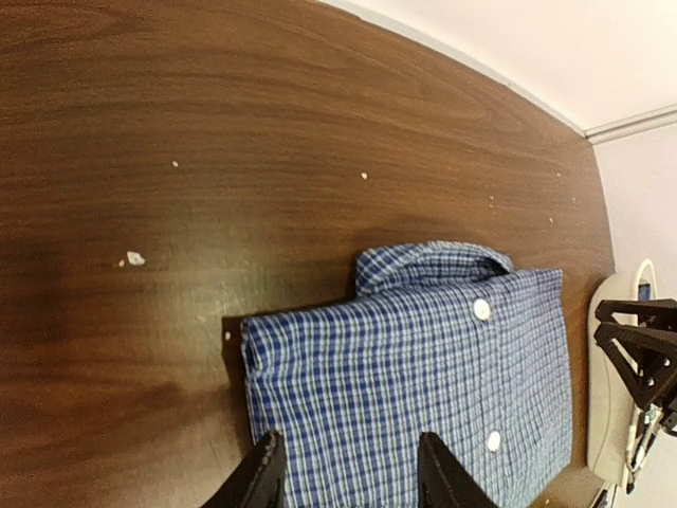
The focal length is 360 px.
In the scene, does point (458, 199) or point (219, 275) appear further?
point (458, 199)

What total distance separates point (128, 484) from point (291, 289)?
126 millimetres

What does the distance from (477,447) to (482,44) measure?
38.5 centimetres

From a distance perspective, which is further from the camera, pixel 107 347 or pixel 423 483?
pixel 107 347

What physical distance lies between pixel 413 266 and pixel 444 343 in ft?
0.156

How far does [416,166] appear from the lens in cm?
24.2

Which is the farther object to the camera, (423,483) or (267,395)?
(267,395)

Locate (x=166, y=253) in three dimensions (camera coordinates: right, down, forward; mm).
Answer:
(-80, -5, 144)

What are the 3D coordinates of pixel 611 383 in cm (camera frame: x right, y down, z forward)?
(35.9, 16.1, 37.4)

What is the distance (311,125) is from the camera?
0.195 metres

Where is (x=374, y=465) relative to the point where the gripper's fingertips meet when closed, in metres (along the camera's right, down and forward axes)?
(0.013, 0.046, 0.064)

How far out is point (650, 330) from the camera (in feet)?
0.649

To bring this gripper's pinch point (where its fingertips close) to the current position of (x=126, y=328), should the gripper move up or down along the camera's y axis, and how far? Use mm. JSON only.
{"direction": "up", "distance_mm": 26}

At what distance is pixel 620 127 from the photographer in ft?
1.763

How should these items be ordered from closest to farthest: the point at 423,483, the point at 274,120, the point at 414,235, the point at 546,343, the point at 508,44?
1. the point at 423,483
2. the point at 274,120
3. the point at 414,235
4. the point at 546,343
5. the point at 508,44

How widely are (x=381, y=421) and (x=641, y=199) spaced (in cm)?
71.9

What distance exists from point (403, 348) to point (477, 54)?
0.350m

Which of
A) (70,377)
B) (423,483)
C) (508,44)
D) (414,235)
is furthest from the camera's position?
(508,44)

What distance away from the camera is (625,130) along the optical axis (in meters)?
0.533

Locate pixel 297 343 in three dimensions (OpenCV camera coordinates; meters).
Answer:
(-0.021, 0.034, 0.150)

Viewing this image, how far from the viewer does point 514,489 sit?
0.206 meters

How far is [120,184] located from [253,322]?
86mm

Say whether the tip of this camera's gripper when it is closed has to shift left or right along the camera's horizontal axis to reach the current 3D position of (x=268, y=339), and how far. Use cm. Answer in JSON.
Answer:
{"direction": "left", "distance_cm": 3.4}

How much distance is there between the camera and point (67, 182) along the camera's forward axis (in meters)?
0.119

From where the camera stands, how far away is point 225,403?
0.152 m

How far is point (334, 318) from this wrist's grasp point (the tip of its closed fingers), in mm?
73

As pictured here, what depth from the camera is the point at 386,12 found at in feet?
0.851
